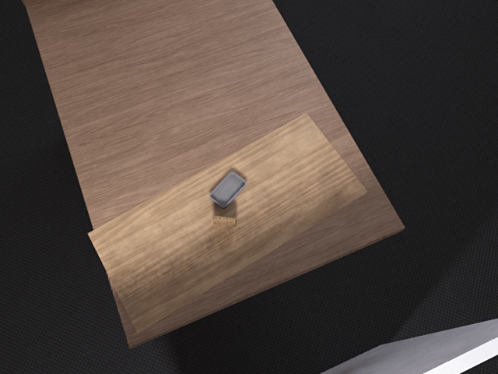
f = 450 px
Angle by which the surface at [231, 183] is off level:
0°
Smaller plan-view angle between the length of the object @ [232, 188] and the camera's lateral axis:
50°
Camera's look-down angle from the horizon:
67°
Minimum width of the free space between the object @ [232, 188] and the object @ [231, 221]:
0.034 m
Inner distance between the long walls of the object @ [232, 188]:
0.046 m
